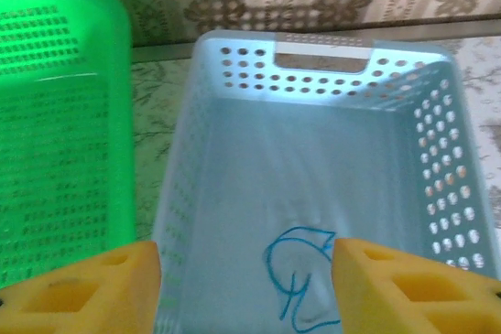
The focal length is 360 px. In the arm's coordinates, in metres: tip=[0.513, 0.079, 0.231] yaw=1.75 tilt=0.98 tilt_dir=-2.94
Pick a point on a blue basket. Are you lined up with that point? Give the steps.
Blue basket: at (321, 62)
Spot straight below the gripper: (253, 308)
Gap right in the image ≈ 0.066 m
Gap up in the image ≈ 0.184 m
Image right, in the arm's axes = (cos(yaw), sin(yaw)) = (cos(1.75), sin(1.75)) = (-0.178, 0.984)
Image up, in the arm's axes = (-sin(yaw), cos(yaw)) = (-0.984, -0.178)
Move = gap right × image right + gap up × image up = 0.066 × (-0.178, 0.984) + 0.184 × (-0.984, -0.178) = (-0.193, 0.032) m
New position = tip + move = (0.513, 0.079) + (-0.193, 0.032) = (0.320, 0.111) m
Distance to move = √((-0.193)² + 0.032²) = 0.196 m
Lined up (within 0.02 m)? 0.196 ≥ 0.02, so no
